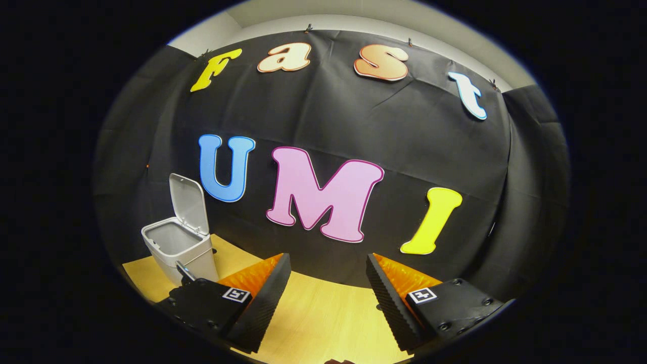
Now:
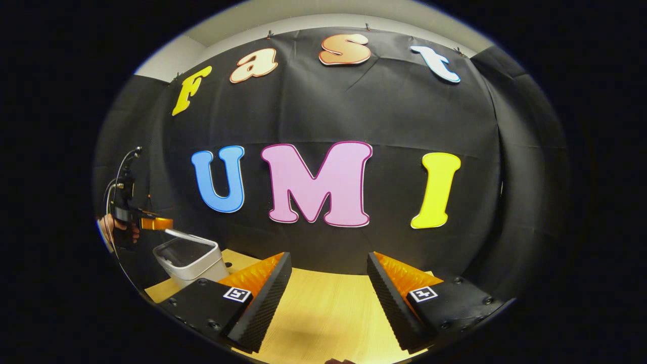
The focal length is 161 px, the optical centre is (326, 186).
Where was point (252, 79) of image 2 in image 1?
[280, 72]
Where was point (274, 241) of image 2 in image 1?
[264, 238]
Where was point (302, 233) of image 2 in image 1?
[294, 236]
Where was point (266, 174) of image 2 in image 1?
[272, 173]
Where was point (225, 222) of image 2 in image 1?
[218, 209]
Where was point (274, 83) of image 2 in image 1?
[302, 81]
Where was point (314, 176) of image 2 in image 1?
[321, 187]
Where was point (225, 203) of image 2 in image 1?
[224, 192]
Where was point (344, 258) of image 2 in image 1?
[328, 266]
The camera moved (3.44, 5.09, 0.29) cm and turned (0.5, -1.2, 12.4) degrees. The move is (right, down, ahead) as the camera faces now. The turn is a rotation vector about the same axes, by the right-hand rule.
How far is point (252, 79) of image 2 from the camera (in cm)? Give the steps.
Match in image 1: (280, 72)
Lens distortion: too large to triangulate
Estimated depth ≈ 50.0 cm
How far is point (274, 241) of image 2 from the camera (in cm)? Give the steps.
Match in image 1: (264, 238)
Lens distortion: too large to triangulate
Estimated depth ≈ 70.1 cm
